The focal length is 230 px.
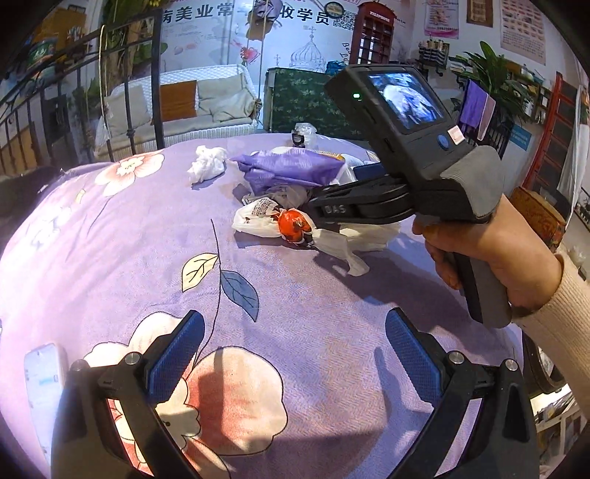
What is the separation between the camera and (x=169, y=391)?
0.065 m

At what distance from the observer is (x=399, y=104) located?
10.6cm

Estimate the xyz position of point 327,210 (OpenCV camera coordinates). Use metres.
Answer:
(0.024, -0.029, 0.175)

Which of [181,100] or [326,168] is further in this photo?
[181,100]

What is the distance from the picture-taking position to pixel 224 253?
0.233 m

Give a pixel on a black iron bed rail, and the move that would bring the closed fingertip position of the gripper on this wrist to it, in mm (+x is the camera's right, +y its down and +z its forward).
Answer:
[155, 111], offset (-547, -566, 505)

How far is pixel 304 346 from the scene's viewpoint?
0.519 feet

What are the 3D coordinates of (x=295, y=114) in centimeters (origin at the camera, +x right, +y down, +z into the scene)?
(-0.3, -140.0, 209.0)

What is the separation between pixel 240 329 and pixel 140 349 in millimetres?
88

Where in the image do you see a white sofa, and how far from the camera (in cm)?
(207, 107), 141.2 cm

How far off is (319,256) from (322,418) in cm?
16.1

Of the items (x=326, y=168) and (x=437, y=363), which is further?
(x=326, y=168)

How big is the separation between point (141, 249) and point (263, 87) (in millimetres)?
2692

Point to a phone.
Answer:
(44, 372)

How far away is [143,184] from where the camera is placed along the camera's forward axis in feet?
1.048

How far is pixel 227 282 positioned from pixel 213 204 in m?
0.140

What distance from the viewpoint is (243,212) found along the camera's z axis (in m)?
0.260

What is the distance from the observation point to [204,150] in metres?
0.334

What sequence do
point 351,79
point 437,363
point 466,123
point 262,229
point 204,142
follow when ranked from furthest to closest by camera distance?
point 466,123 > point 204,142 > point 262,229 > point 351,79 > point 437,363

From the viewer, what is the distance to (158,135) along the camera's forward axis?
70.4cm
